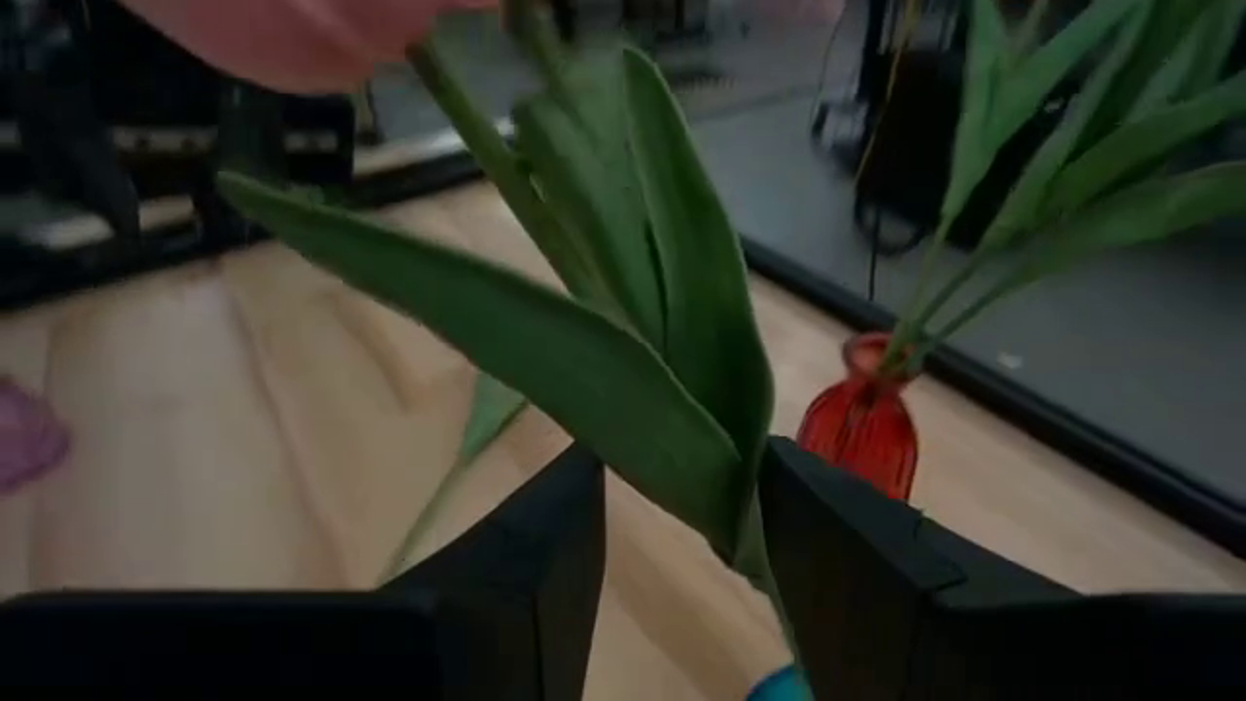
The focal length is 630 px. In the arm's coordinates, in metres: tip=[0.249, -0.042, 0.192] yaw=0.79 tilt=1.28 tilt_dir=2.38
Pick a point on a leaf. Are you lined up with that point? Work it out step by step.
Leaf: at (573, 361)
Spot straight below the gripper: (689, 460)
Gap right in the image ≈ -0.016 m
Gap up in the image ≈ -0.003 m
Image right, in the arm's axes = (cos(yaw), sin(yaw)) = (cos(0.79), sin(0.79)) = (0.704, 0.710)
Image up, in the arm's axes = (-sin(yaw), cos(yaw)) = (-0.710, 0.704)
Move = gap right × image right + gap up × image up = -0.016 × (0.704, 0.710) + (-0.003) × (-0.710, 0.704) = (-0.009, -0.013) m
Target = tip + move = (0.249, -0.042) + (-0.009, -0.013) = (0.240, -0.055) m
Distance to move = √((-0.009)² + (-0.013)²) = 0.016 m
Lined up (within 0.02 m)? 0.016 < 0.02, so yes
